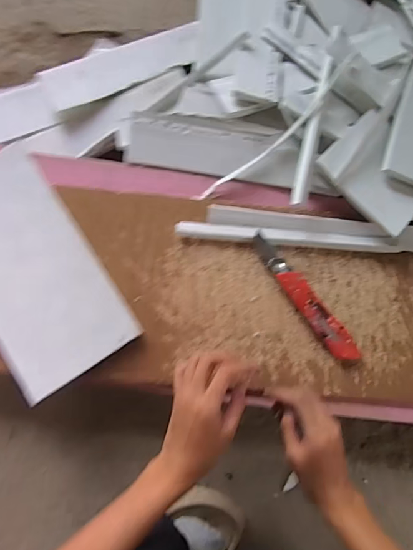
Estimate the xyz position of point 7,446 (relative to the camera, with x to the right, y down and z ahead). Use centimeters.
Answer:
(-24.4, 21.5, 52.5)

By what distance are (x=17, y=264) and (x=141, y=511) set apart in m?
0.29

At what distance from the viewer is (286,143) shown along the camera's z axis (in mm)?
496

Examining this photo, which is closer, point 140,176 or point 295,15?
point 140,176

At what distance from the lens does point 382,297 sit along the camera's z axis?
477mm

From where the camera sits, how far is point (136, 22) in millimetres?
590

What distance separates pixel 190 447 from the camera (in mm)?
376

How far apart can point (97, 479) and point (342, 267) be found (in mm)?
409

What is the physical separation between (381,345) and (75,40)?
599 millimetres

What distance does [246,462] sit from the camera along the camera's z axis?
51.9 centimetres

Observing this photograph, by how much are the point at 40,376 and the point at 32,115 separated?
1.093ft

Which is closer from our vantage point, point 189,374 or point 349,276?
point 189,374

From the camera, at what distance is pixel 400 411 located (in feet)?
1.51

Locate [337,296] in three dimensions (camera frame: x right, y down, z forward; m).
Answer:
(0.165, 0.027, 0.481)

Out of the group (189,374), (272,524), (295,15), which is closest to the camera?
(189,374)

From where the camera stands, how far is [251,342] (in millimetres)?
474

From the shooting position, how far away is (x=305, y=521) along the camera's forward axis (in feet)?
1.66

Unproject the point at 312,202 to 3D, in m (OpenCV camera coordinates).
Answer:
(0.139, -0.091, 0.499)

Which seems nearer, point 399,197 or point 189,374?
point 189,374

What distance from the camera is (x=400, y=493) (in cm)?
51.1

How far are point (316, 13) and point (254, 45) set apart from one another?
145 mm

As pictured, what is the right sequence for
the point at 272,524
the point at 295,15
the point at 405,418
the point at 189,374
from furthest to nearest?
the point at 295,15 → the point at 272,524 → the point at 405,418 → the point at 189,374

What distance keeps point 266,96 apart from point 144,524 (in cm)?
48.1
